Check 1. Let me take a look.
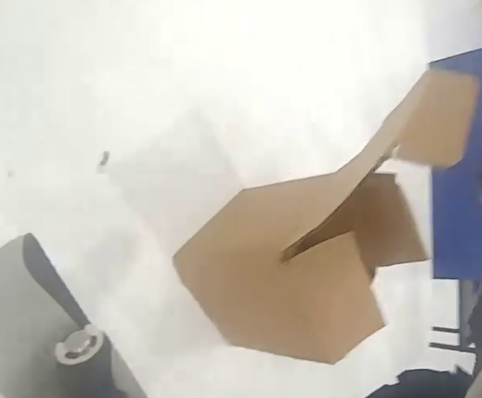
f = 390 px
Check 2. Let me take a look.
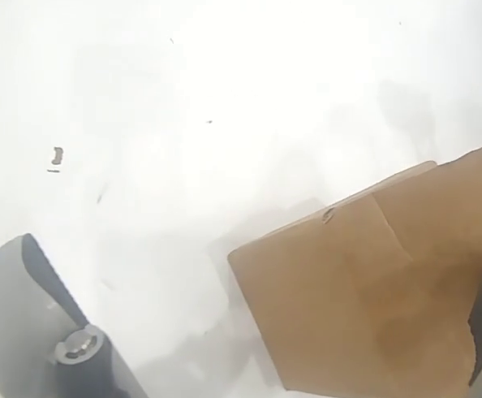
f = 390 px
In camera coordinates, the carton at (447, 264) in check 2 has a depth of 0.12 m.
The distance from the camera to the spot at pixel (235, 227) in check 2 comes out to 0.21 m.
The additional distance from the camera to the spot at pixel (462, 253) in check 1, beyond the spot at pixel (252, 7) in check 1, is 0.29 m.
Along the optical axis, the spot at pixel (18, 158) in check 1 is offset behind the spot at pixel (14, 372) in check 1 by 0.11 m.
